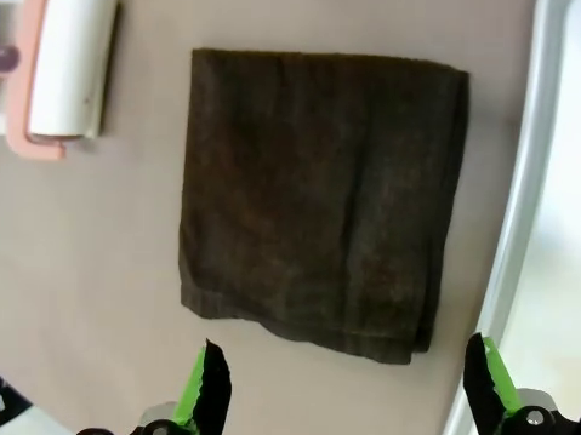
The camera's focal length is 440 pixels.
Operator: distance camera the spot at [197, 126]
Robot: It's about 27 centimetres away.
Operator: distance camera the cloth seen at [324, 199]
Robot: It's about 23 centimetres away.
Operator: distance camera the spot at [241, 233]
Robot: It's about 26 centimetres away.
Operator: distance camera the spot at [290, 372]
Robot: It's about 27 centimetres away.
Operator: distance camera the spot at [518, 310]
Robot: It's about 20 centimetres away.
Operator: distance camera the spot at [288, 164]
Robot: It's about 24 centimetres away.
